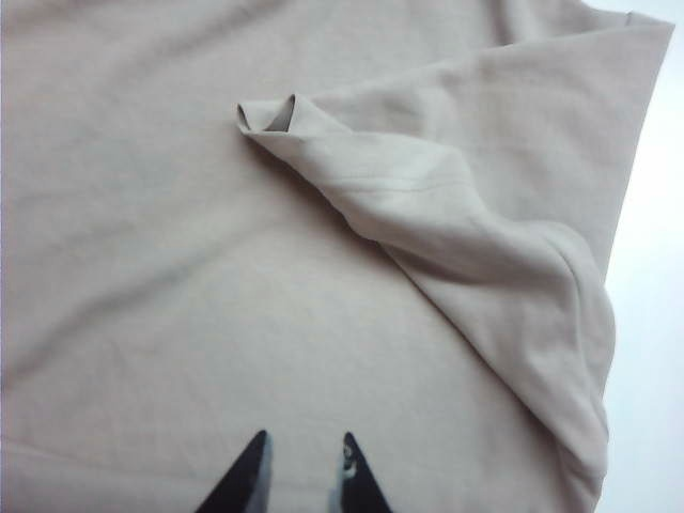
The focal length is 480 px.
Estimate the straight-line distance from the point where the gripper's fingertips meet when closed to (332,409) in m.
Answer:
0.14

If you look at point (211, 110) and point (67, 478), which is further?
point (211, 110)

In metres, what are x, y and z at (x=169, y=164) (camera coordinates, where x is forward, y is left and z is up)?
(0.253, 0.093, 0.047)

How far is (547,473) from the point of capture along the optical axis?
221mm

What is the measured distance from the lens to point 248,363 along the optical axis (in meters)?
0.24

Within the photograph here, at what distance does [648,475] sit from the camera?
0.22m

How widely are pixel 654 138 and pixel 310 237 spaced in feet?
0.57

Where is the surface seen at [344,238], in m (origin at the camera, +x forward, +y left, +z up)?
(0.242, 0.002, 0.008)

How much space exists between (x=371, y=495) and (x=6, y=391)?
0.24 meters

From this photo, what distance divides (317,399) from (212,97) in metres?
0.16

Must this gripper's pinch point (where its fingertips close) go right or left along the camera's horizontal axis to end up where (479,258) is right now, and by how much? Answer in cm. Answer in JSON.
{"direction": "right", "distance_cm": 6.4}

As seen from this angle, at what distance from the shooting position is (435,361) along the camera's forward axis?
232 millimetres

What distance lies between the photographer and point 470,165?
24.0cm

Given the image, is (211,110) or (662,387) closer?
(662,387)

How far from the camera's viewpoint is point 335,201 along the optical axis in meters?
0.22

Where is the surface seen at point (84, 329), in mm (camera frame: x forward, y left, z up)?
(245, 132, -38)

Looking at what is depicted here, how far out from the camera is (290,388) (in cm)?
23.5

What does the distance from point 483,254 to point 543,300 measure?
32mm

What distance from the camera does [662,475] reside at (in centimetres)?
21.9

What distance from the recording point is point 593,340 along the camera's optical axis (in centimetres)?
20.6

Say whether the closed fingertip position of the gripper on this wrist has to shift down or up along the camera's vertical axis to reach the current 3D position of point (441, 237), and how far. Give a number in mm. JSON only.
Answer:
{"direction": "up", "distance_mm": 44}

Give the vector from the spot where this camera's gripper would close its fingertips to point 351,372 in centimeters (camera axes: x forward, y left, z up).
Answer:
(13.8, -1.0, -2.0)

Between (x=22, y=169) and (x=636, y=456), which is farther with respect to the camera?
(x=22, y=169)

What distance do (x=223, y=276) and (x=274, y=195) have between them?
4.8 centimetres

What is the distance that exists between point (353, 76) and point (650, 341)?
0.631ft
